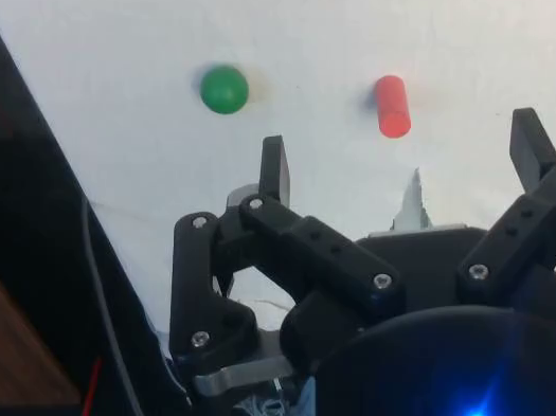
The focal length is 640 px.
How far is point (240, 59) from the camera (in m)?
0.601
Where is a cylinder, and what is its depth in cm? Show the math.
Location: (392, 105)
Endpoints: (377, 108), (407, 104)
Span in pixels = √((407 − 377)² + (108 − 104)²) = 30 px
Physical span ≈ 2.7 cm
Distance = focal length × physical span / span in pixels = 640 × 2.7 / 30 = 57.6 cm
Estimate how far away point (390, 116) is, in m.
0.571
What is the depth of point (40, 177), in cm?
155.9
